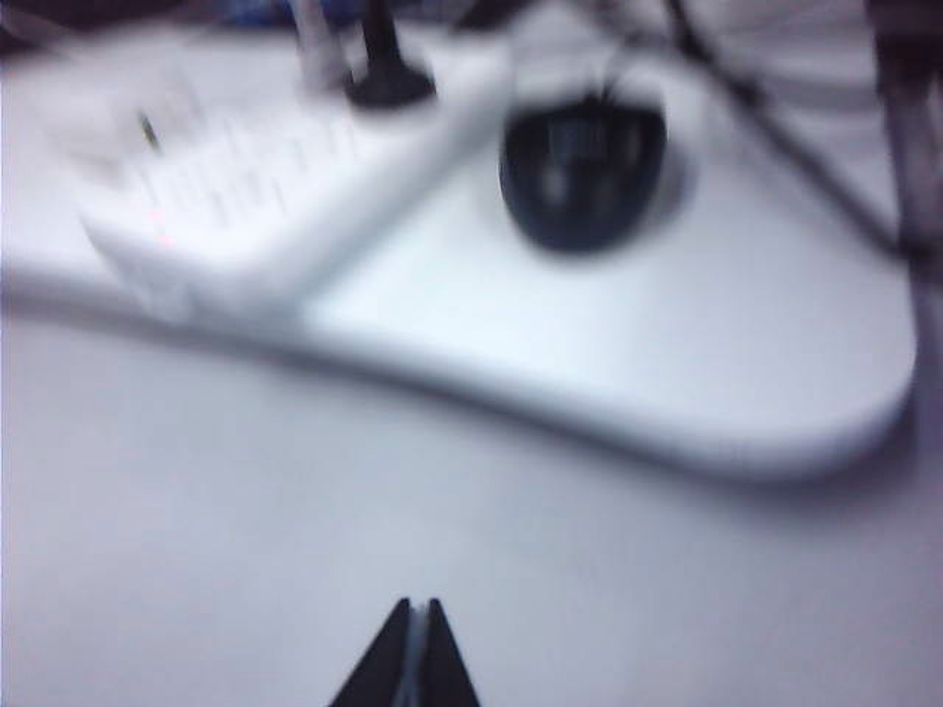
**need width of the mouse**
Something like 6.1cm.

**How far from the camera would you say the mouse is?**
About 22.7cm from the camera.

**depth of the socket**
That's 23.5cm.

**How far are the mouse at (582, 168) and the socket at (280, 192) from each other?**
It comes to 10.5cm.

